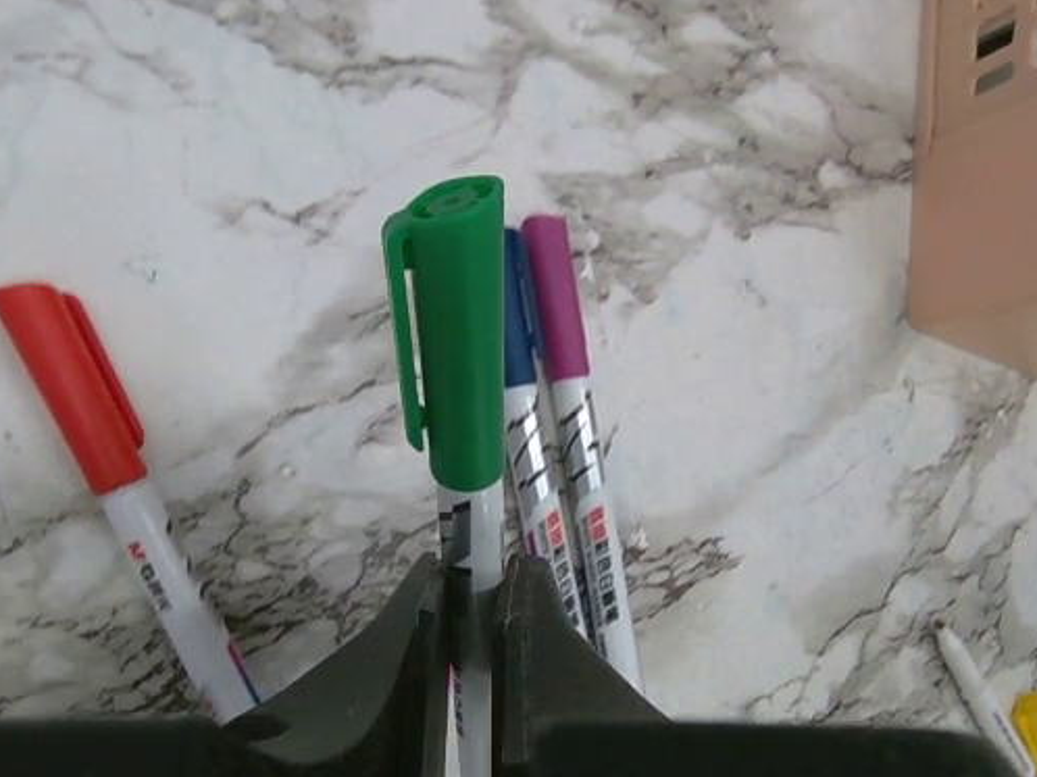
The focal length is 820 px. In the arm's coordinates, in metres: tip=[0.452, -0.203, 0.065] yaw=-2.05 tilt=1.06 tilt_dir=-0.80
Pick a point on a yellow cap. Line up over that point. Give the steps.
Yellow cap: at (1033, 713)
Going straight down, the gripper lands at: (386, 572)
Offset right in the image ≈ 0.252 m
Offset up in the image ≈ -0.055 m
Image right, in the arm's axes = (cos(yaw), sin(yaw)) = (cos(-2.05), sin(-2.05)) = (-0.461, -0.887)
Image up, in the arm's axes = (-sin(yaw), cos(yaw)) = (0.887, -0.461)
Move = offset right × image right + offset up × image up = 0.252 × (-0.461, -0.887) + (-0.055) × (0.887, -0.461) = (-0.165, -0.198) m
New position = tip + move = (0.452, -0.203) + (-0.165, -0.198) = (0.287, -0.401) m
Distance to move = √((-0.165)² + (-0.198)²) = 0.258 m
Lined up to begin with (within 0.02 m)? 0.258 ≥ 0.02, so no
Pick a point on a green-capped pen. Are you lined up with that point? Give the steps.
Green-capped pen: at (444, 238)
Going straight down, the gripper lands at: (386, 572)
Offset right in the image ≈ -0.031 m, ignoring height (the point only appears right of the landing spot because of the viewpoint)
Offset up in the image ≈ 0.039 m
Image right, in the arm's axes = (cos(yaw), sin(yaw)) = (cos(-2.05), sin(-2.05)) = (-0.461, -0.887)
Image up, in the arm's axes = (-sin(yaw), cos(yaw)) = (0.887, -0.461)
Move = offset right × image right + offset up × image up = -0.031 × (-0.461, -0.887) + 0.039 × (0.887, -0.461) = (0.049, 0.010) m
New position = tip + move = (0.452, -0.203) + (0.049, 0.010) = (0.501, -0.193) m
Distance to move = √(0.049² + 0.010²) = 0.050 m
Lined up (within 0.02 m)? 0.050 ≥ 0.02, so no
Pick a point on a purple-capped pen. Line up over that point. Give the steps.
Purple-capped pen: at (546, 232)
Going straight down, the gripper lands at: (386, 572)
Offset right in the image ≈ 0.036 m
Offset up in the image ≈ 0.084 m
Image right, in the arm's axes = (cos(yaw), sin(yaw)) = (cos(-2.05), sin(-2.05)) = (-0.461, -0.887)
Image up, in the arm's axes = (-sin(yaw), cos(yaw)) = (0.887, -0.461)
Move = offset right × image right + offset up × image up = 0.036 × (-0.461, -0.887) + 0.084 × (0.887, -0.461) = (0.058, -0.071) m
New position = tip + move = (0.452, -0.203) + (0.058, -0.071) = (0.510, -0.274) m
Distance to move = √(0.058² + (-0.071)²) = 0.092 m
Lined up to begin with (within 0.02 m)? 0.092 ≥ 0.02, so no
